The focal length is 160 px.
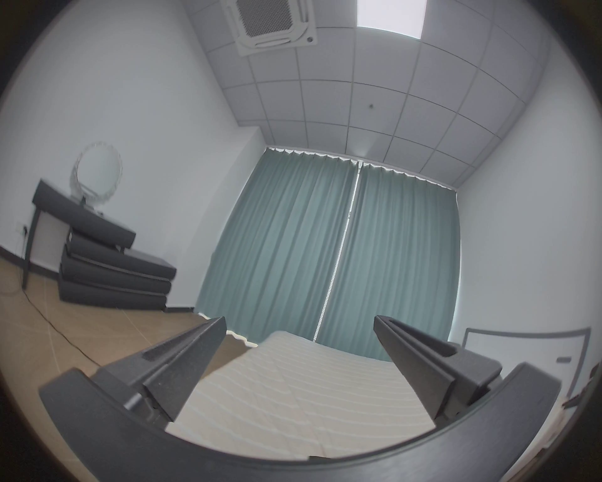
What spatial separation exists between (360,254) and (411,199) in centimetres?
115.1

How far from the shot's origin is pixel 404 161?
1.97 metres

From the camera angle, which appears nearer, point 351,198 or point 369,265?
point 369,265

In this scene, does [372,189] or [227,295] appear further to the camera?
[372,189]

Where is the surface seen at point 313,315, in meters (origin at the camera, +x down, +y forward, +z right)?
(0.830, 1.722, 0.136)

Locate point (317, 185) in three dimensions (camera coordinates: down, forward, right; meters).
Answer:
(-0.796, 2.249, 0.240)

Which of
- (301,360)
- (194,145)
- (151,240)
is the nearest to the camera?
(301,360)

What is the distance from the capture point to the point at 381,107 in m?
1.39

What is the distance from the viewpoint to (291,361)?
841 mm

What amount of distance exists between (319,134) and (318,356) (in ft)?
8.61

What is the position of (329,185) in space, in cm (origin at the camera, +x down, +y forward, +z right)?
(-80.1, 222.5, 40.4)

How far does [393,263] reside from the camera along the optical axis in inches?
69.90

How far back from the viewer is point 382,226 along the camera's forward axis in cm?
193.4

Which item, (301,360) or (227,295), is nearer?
(301,360)

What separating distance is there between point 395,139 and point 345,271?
1824 mm

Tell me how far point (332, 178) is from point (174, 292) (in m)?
2.59

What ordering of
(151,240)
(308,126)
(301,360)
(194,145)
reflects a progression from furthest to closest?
(308,126), (194,145), (151,240), (301,360)

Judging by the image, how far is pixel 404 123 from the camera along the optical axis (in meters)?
1.44

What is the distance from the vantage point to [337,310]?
5.595 feet

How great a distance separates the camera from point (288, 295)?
183.6 centimetres

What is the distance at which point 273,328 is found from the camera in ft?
5.67

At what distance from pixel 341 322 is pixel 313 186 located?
1.81m

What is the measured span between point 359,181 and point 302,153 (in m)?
1.07
